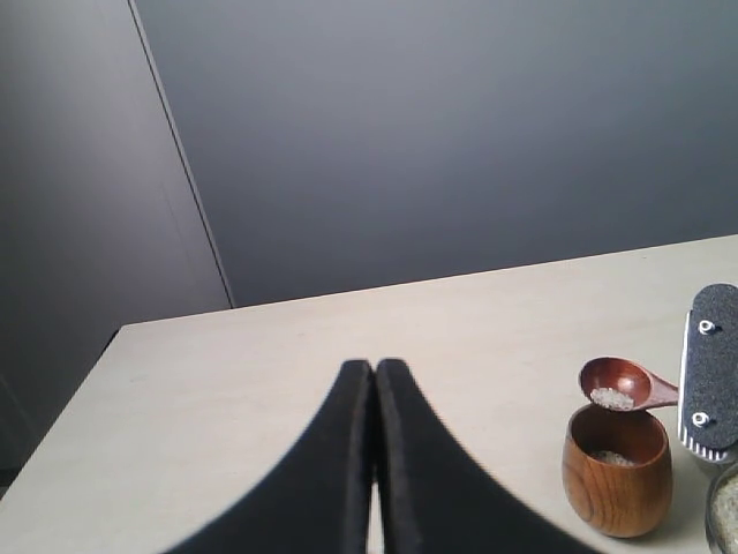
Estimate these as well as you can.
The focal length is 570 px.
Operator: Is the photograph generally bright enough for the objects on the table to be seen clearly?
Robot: Yes, it is adequately lit.
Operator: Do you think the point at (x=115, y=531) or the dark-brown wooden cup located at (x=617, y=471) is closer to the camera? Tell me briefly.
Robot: The dark-brown wooden cup located at (x=617, y=471) is in front.
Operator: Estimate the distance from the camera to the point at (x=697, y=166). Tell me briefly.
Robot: Looks like 1.008 m.
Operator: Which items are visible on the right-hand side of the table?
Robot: A cup, a spoon, a dark device with two screws, and part of a round container.
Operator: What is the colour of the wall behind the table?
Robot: Bluish grey.
